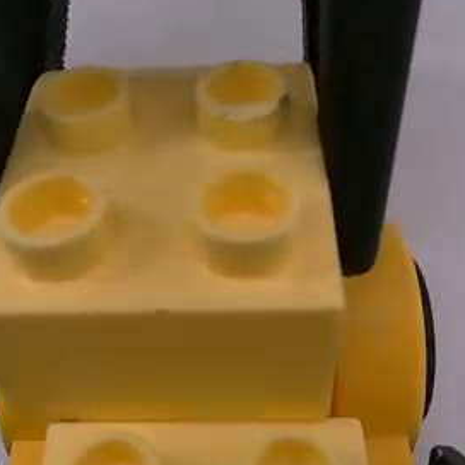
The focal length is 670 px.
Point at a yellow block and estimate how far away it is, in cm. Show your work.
Pixel: (383, 356)
Opposite edges: (376, 433), (394, 225)
Size in the image = √((394 − 376)² + (433 − 225)²) = 209 px
True size ≈ 2.7 cm
Depth = focal length × true size ÷ size in the image = 670 × 2.7 ÷ 209 = 8.7 cm
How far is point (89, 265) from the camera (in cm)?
6.1
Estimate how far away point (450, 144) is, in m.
0.151
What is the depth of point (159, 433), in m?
0.069
